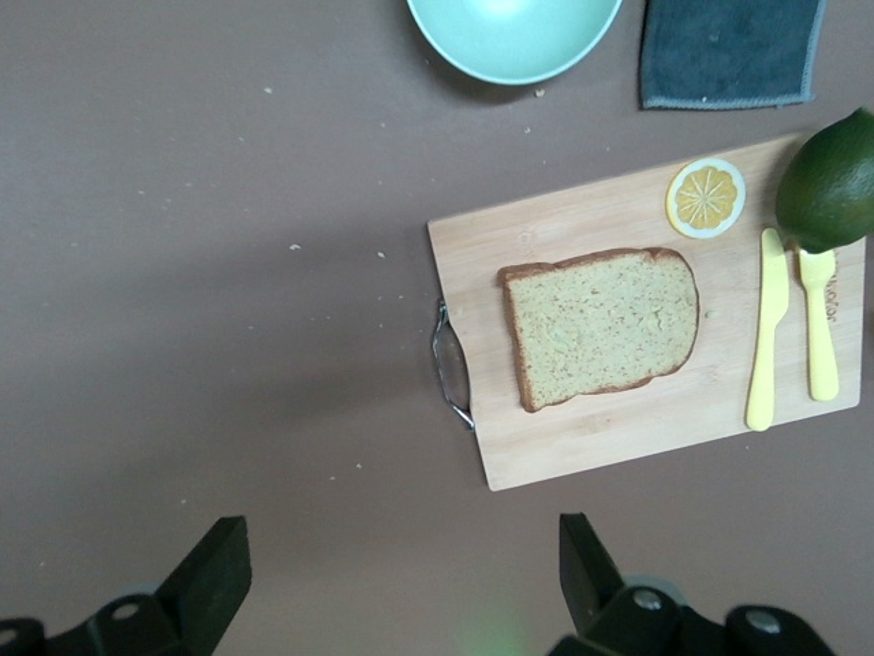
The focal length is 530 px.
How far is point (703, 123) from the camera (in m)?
0.383
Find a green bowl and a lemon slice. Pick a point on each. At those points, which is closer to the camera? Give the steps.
Green bowl: pixel (505, 41), depth ≈ 34.8 cm
Lemon slice: pixel (708, 192), depth ≈ 38.8 cm
Depths: 34.8 < 38.8
Closer to the camera: green bowl
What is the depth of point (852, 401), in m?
0.454
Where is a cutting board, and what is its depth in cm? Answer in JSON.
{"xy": [693, 406], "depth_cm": 44.7}
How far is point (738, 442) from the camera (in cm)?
46.7
